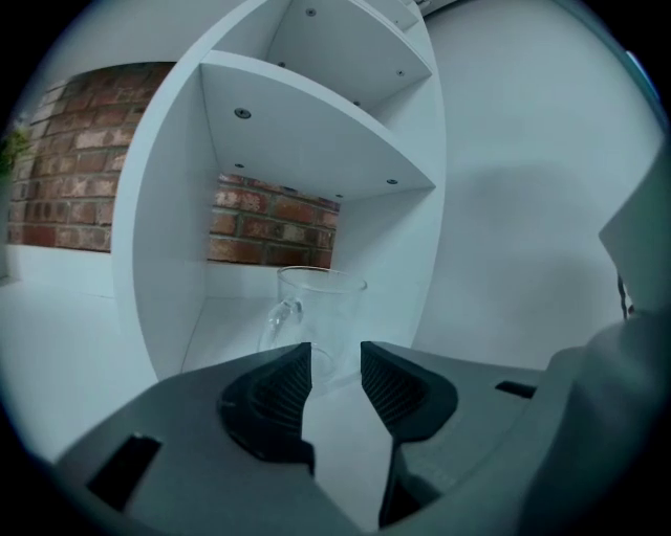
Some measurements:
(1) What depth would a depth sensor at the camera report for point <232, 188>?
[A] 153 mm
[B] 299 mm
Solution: B
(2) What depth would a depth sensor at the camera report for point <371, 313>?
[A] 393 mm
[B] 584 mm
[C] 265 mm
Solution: C
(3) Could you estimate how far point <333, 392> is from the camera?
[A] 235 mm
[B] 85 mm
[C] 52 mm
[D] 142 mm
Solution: D
